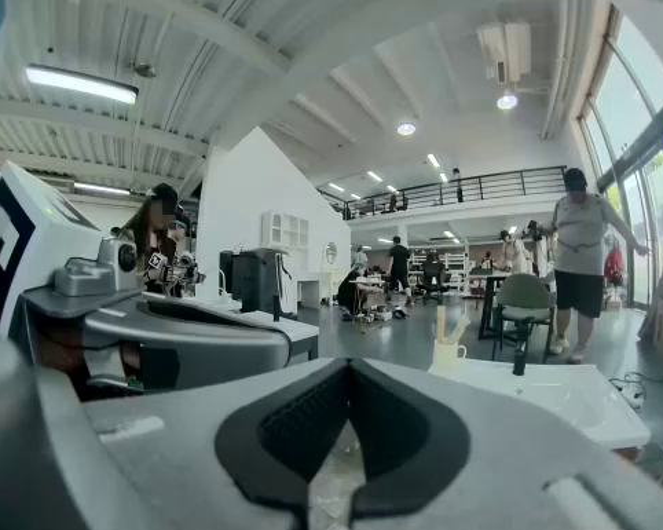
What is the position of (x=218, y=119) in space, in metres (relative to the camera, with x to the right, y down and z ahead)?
(-1.419, -1.742, 2.059)

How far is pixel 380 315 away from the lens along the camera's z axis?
3212 mm

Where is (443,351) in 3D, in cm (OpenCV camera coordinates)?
(38.4, 30.7, 63.5)

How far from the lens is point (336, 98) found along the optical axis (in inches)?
212.30

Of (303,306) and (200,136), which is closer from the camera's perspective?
(200,136)

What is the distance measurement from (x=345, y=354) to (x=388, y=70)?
6487 mm

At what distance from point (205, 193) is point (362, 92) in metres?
5.683

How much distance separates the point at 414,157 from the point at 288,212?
5.418 meters

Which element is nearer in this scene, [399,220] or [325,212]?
[325,212]

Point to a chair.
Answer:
[524, 306]

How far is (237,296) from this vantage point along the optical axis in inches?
97.02

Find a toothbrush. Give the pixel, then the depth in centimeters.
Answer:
(442,320), 65.1 centimeters

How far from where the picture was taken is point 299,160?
8254 mm

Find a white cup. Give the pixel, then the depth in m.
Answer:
(446, 353), 0.629 m

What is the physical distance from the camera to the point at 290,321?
135.2cm

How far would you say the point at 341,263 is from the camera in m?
5.618

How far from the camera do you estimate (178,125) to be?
2.057 meters

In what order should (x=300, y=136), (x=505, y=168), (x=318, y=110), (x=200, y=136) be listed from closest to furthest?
(x=200, y=136), (x=505, y=168), (x=318, y=110), (x=300, y=136)

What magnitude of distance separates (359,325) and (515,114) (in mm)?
7538

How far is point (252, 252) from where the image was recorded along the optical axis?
2402mm

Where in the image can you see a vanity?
[583, 405]
